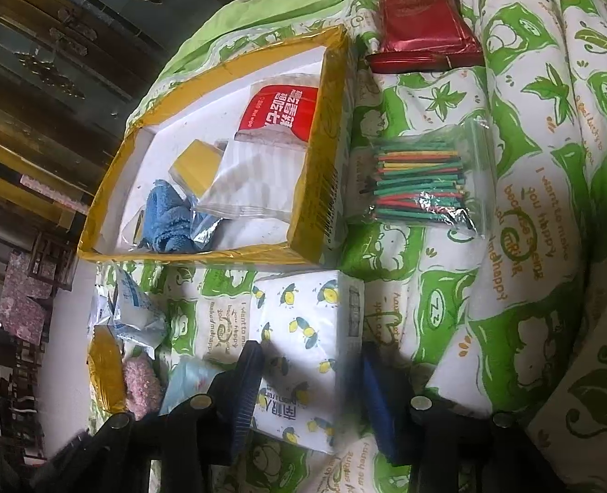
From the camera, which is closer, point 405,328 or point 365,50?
point 405,328

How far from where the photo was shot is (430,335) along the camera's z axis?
0.098 m

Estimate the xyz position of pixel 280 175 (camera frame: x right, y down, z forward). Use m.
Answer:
(-0.011, -0.036, 0.138)

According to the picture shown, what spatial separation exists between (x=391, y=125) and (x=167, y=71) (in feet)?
1.130

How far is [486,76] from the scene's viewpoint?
11.5 centimetres

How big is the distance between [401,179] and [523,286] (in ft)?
0.252

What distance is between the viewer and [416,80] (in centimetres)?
14.9

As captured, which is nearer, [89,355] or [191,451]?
[191,451]

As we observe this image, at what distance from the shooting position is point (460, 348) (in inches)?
2.85

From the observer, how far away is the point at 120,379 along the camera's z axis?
16.0 centimetres

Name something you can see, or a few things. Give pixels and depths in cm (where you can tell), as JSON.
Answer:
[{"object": "yellow-rimmed box", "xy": [317, 155], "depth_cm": 12.0}, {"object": "blue cloth", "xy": [165, 220], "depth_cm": 17.3}, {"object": "red pouch", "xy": [423, 26]}]

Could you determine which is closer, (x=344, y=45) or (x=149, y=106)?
(x=344, y=45)

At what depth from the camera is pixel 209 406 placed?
0.070 meters

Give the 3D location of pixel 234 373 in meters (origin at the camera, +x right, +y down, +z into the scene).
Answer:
(-0.025, 0.045, 0.092)

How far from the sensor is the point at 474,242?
98 millimetres

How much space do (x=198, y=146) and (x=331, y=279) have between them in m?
0.166

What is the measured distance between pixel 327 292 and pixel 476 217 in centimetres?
6.7

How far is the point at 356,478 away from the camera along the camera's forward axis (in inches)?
3.39
